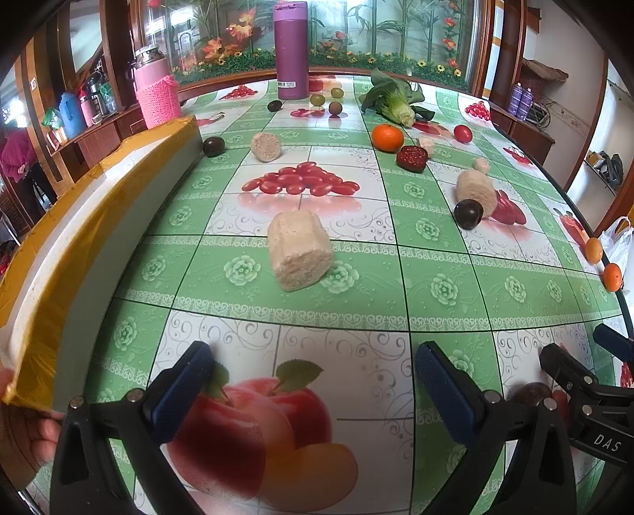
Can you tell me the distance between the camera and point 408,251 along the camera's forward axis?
0.15m

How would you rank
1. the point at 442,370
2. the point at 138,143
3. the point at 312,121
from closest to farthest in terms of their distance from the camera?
the point at 442,370 < the point at 138,143 < the point at 312,121

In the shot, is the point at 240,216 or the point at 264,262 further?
the point at 240,216

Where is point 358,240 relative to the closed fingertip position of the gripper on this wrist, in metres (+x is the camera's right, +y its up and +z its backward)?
(0.030, 0.056, -0.025)

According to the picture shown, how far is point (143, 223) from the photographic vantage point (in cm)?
14.7

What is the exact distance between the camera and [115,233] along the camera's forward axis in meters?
0.12

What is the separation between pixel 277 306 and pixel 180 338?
0.06m

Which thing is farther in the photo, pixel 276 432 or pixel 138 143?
pixel 138 143

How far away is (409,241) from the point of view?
15.6 centimetres

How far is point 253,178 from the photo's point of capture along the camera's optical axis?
0.20 meters

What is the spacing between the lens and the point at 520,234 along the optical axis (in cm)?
16.7

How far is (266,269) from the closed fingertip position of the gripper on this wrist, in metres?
0.05

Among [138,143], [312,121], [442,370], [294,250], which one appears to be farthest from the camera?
[312,121]

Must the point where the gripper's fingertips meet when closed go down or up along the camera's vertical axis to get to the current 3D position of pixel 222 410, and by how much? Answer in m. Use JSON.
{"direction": "down", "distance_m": 0.028}

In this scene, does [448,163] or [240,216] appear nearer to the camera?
[240,216]

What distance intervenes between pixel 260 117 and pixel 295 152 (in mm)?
153

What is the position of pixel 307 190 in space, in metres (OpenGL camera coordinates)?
(-0.004, 0.066, -0.188)

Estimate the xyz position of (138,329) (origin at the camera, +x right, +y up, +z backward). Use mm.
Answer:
(-104, -33, -115)

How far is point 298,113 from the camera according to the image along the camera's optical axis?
0.32 meters

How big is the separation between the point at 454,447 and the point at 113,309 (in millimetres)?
215

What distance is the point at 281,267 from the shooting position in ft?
0.38

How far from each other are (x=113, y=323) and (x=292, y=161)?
0.674 ft

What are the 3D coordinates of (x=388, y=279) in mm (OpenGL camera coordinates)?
(44, -4, -138)

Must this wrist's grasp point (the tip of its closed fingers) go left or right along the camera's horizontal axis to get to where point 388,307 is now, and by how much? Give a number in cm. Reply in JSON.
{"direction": "right", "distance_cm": 4.1}

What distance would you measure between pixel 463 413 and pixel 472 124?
56.1cm

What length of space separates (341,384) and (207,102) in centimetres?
62.9

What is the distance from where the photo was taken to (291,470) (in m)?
0.08
